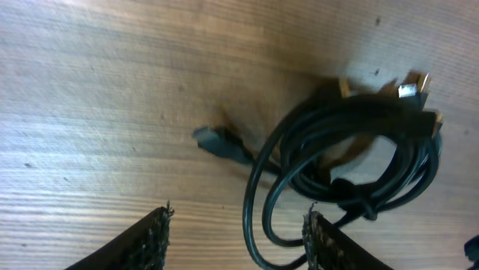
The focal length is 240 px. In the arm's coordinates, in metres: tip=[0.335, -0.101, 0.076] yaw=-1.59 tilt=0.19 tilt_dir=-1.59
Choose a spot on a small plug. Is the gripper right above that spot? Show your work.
Small plug: pixel (218, 141)
Spot straight below the gripper: (217, 137)
Gap right in the picture ~ 0.001 m
Gap up in the picture ~ -0.003 m
Picture right, in the arm's axes = (cos(yaw), sin(yaw)) = (cos(-1.59), sin(-1.59)) = (-0.019, -1.000)
Picture up, in the arm's axes = (-sin(yaw), cos(yaw)) = (1.000, -0.019)
Move = gap right * picture right + gap up * picture up = 0.001 * (-0.019, -1.000) + (-0.003) * (1.000, -0.019) = (-0.003, -0.001) m
Goal = tip + move = (0.335, -0.101) + (-0.003, -0.001) = (0.332, -0.102) m
Distance to move = sqrt((-0.003)**2 + (-0.001)**2) = 0.003 m
Lined up (within 0.02 m)? 0.003 < 0.02, so yes
